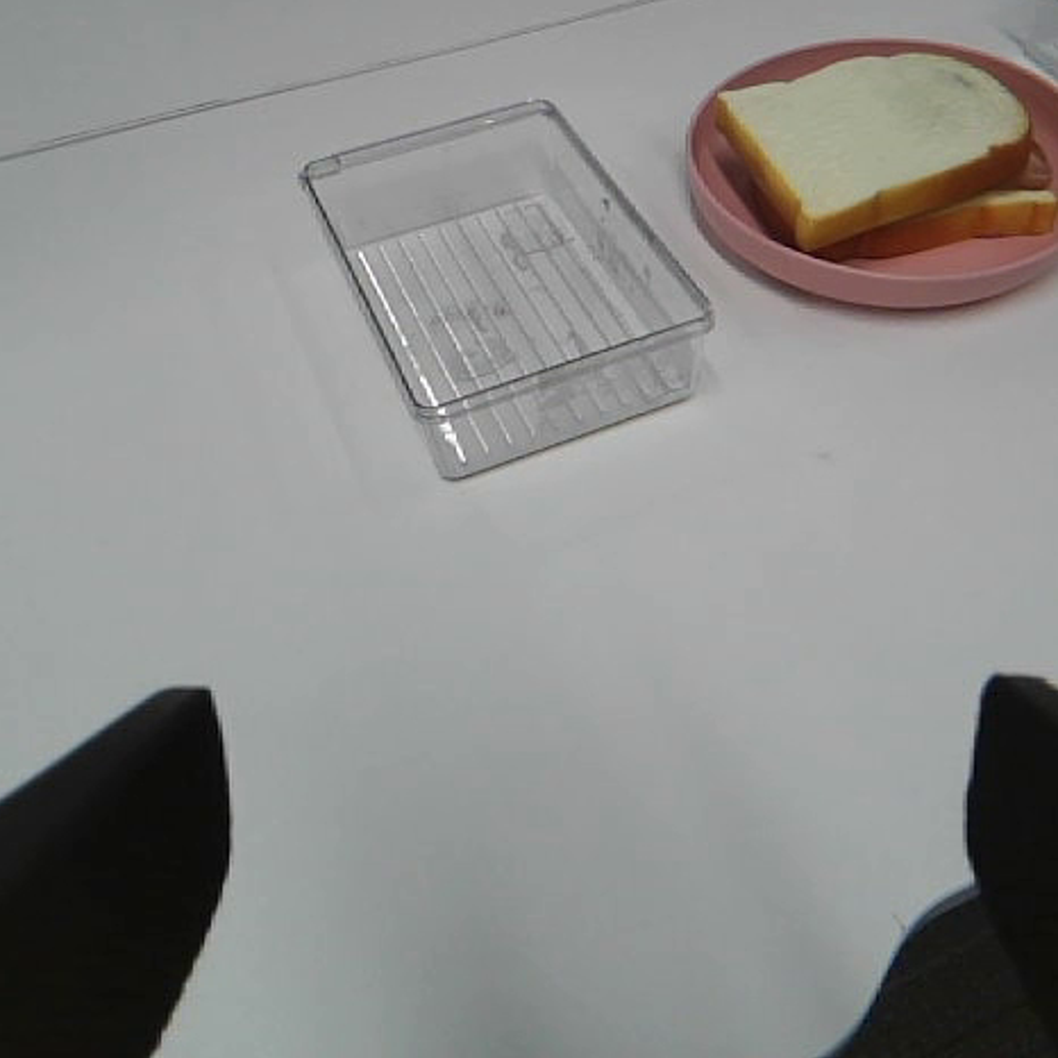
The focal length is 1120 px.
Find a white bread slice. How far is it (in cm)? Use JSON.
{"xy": [863, 141], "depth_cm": 54.3}
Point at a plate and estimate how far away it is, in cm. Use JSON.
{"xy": [966, 271], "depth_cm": 54.7}
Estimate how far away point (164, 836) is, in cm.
10.4
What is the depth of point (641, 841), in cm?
37.0
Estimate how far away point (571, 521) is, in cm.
46.1
